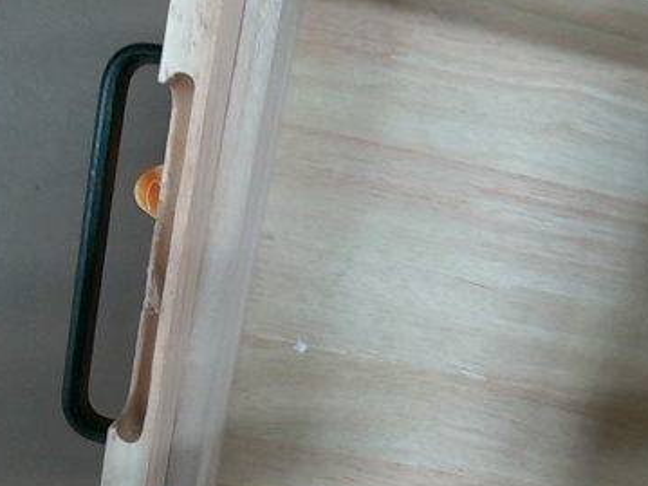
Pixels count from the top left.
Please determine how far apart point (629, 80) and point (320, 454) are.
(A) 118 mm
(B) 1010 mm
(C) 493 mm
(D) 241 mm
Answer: (D)
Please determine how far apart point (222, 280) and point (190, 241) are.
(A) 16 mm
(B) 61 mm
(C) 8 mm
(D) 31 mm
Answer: (D)
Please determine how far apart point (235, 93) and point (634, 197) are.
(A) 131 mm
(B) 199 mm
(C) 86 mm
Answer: (B)
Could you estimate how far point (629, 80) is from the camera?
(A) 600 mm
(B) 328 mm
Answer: (B)
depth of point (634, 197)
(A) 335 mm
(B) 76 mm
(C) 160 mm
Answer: (A)
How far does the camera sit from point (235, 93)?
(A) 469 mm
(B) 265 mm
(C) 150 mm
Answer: (B)
